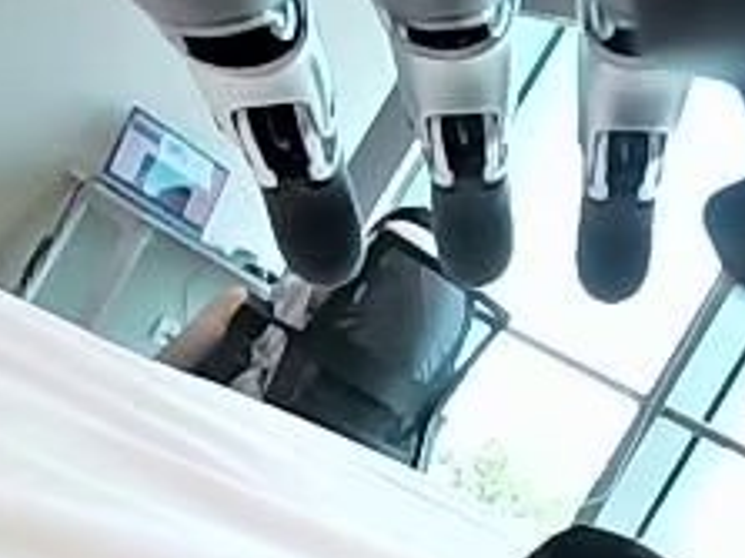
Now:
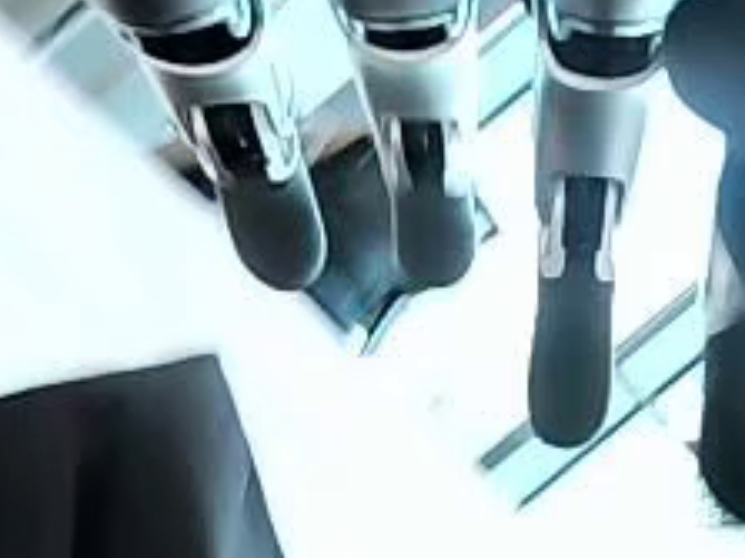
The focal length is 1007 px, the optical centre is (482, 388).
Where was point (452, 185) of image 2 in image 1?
moved
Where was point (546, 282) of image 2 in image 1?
moved
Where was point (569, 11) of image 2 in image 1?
on the gripper
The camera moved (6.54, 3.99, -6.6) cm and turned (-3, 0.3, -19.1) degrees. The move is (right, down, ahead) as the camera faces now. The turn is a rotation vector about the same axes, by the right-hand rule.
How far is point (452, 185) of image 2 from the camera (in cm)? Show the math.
In image 1: it moved, so can't triangulate
Depth: about 17.6 cm
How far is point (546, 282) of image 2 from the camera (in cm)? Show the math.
In image 1: it moved, so can't triangulate
Depth: about 17.2 cm
